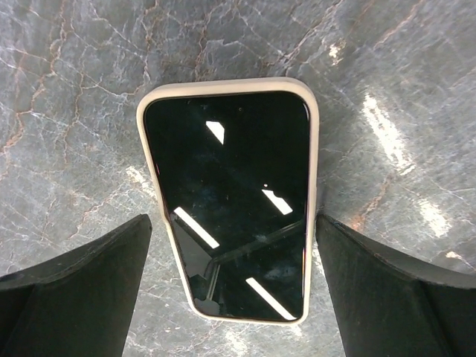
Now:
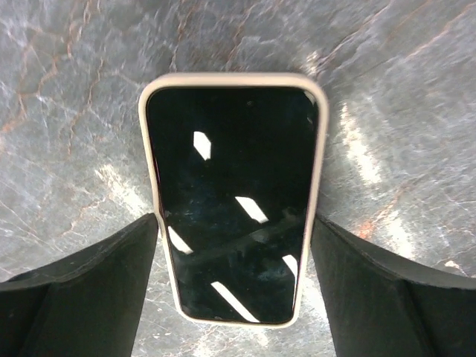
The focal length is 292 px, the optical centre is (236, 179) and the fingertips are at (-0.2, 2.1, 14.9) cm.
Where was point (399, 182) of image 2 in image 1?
[384, 173]
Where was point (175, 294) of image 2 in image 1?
[186, 291]
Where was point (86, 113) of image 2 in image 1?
[75, 125]
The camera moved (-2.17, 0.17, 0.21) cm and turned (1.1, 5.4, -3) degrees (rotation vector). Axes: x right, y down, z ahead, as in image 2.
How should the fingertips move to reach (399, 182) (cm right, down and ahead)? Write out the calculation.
Match in image 1: (384, 173)
Lens distortion: small
Corrected for the turn = (384, 173) rotated by (-1.1, -5.4, 3) degrees = (351, 185)
Disparity in x = 351 - 399 = -48 px
Pixels from centre = 351 - 236 = 115 px
Depth = (focal length * move right - pixels from centre * move ahead) / disparity = (292 * (-2.17) - 115 * 0.21) / (-48) = (-633.64 - 24.15) / (-48) = -657.79 / (-48) = 13.7 cm
Right of the camera = (x - centre x) * depth / focal length = (399 - 236) * 13.7 / 292 = 7.6 cm
Down from the camera = (y - centre y) * depth / focal length = (182 - 179) * 13.7 / 292 = 0.1 cm
From the fingertips = (right, down, depth) - fingertips = (7.6, 0.1, 13.7) - (-0.2, 2.1, 14.9) = (7.8, -2.0, -1.2) cm
Would the fingertips close on that exact spot? no
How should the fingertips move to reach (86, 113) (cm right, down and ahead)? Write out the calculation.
Match in image 1: (75, 125)
Lens distortion: small
Corrected for the turn = (75, 125) rotated by (-1.1, -5.4, 3) degrees = (41, 118)
Disparity in x = 41 - 86 = -45 px
Pixels from centre = 41 - 236 = -195 px
Depth = (focal length * move right - pixels from centre * move ahead) / disparity = (292 * (-2.17) - (-195) * 0.21) / (-45) = (-633.64 - (-40.95)) / (-45) = -592.69 / (-45) = 13.2 cm
Right of the camera = (x - centre x) * depth / focal length = (86 - 236) * 13.2 / 292 = -6.8 cm
Down from the camera = (y - centre y) * depth / focal length = (113 - 179) * 13.2 / 292 = -3.0 cm
From the fingertips = (right, down, depth) - fingertips = (-6.8, -3.0, 13.2) - (-0.2, 2.1, 14.9) = (-6.6, -5.1, -1.7) cm
Would the fingertips close on that exact spot? no
